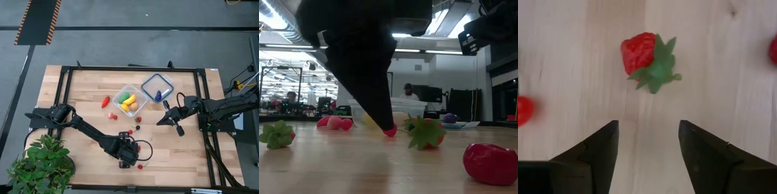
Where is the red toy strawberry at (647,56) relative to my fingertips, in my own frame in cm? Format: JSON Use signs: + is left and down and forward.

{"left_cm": 0.1, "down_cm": -4.3, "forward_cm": 0.9}

